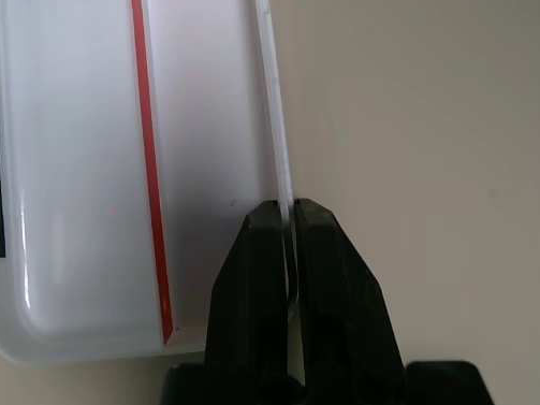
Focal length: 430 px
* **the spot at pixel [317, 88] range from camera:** 127 mm
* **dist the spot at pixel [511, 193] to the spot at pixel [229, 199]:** 82 mm
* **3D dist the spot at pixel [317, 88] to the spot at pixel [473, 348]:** 86 mm
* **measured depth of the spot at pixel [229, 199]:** 120 mm
